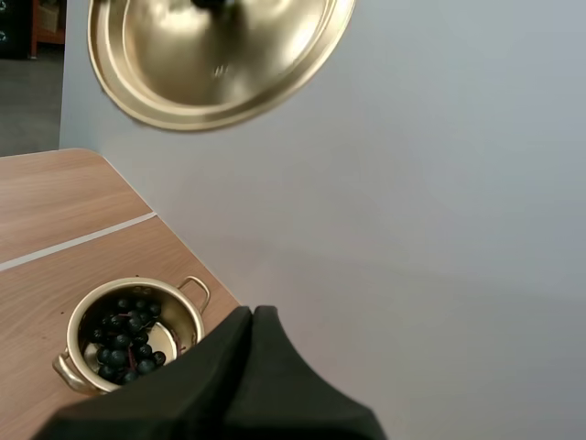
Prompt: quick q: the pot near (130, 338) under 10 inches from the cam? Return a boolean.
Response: False

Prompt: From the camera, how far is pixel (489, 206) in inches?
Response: 14.5 inches.

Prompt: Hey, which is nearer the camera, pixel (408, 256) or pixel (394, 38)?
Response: Pixel (394, 38).

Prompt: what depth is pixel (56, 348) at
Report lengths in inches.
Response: 17.9 inches.

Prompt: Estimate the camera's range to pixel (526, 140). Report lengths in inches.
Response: 13.0 inches.

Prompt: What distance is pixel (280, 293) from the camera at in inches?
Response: 22.8 inches.

